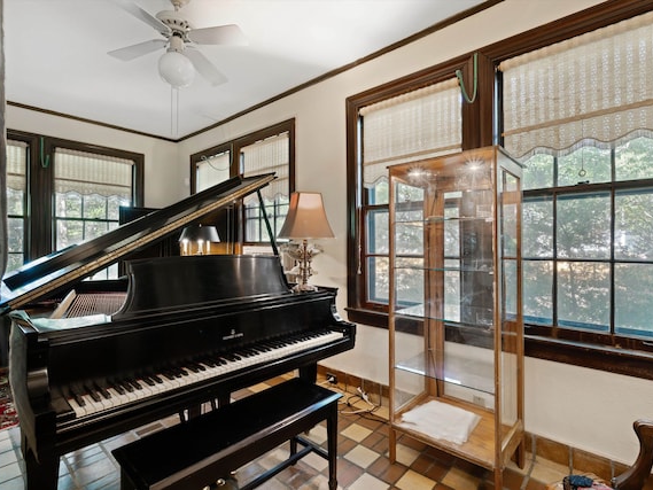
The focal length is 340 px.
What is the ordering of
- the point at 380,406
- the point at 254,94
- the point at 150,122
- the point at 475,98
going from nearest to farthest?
1. the point at 475,98
2. the point at 380,406
3. the point at 254,94
4. the point at 150,122

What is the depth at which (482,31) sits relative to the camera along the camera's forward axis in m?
2.27

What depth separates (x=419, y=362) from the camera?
2.33 meters

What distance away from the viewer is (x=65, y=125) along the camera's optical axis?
14.5 ft

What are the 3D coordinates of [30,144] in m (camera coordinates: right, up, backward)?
(-3.59, 1.23, -4.19)

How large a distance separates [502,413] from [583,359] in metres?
0.59

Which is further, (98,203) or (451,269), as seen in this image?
(98,203)

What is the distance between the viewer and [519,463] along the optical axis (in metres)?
1.93

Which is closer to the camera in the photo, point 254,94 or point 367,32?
point 367,32

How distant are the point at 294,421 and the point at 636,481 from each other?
1.35m

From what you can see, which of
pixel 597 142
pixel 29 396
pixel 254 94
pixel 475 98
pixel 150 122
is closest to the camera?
pixel 29 396

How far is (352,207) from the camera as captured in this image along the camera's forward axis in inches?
119

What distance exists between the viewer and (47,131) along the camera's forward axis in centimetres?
429

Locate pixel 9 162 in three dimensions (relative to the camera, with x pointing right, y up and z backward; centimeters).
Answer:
(-379, 99, -413)

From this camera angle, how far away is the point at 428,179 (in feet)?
7.51

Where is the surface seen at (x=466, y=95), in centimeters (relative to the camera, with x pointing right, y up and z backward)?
(99, 105, -233)

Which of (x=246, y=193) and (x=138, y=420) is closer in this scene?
(x=138, y=420)

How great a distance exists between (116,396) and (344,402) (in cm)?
196

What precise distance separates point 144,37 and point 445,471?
3.83 m

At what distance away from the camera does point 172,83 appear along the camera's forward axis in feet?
7.59

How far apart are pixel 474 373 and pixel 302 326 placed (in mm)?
1161

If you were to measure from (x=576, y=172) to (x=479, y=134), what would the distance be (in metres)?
0.64

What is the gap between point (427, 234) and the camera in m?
2.36
